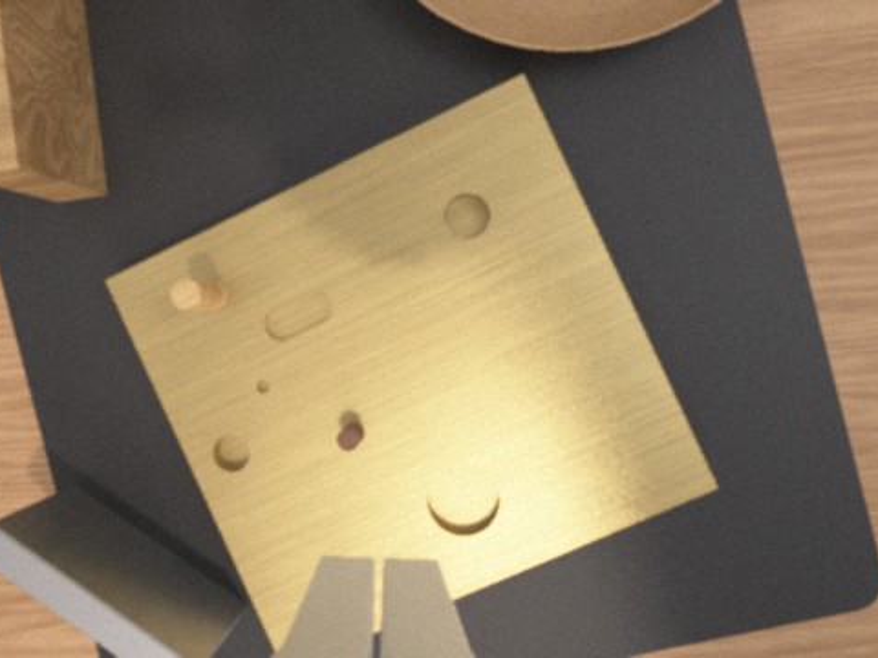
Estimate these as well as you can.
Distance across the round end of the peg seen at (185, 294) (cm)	1
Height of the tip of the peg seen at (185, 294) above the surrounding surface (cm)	3
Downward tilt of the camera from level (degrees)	87
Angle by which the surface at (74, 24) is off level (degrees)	90
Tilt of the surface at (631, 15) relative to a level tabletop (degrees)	38
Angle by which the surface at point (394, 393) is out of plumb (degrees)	90
